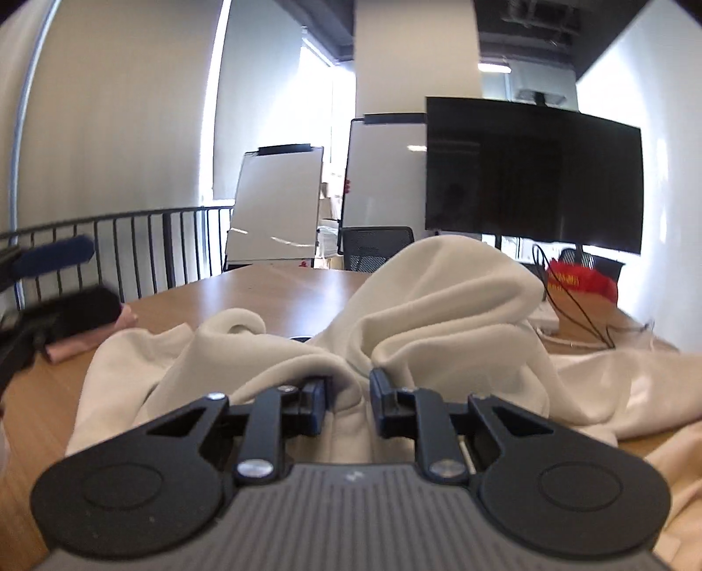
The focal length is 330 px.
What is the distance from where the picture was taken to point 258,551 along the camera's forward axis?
0.164 feet

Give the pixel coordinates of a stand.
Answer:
(276, 201)

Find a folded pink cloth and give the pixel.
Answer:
[88, 343]

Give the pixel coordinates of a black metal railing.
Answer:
(145,250)

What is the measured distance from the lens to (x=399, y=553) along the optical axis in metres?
0.051
